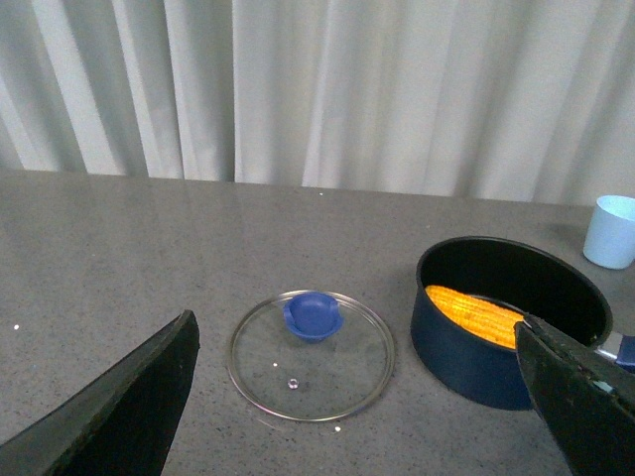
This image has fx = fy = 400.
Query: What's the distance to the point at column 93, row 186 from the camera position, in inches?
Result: 29
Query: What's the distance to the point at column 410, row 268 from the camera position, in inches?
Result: 21
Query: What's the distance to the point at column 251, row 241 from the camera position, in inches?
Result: 23
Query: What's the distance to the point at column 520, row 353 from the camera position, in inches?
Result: 4
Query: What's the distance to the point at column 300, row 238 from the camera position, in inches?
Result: 23
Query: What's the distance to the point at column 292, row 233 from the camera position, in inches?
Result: 24
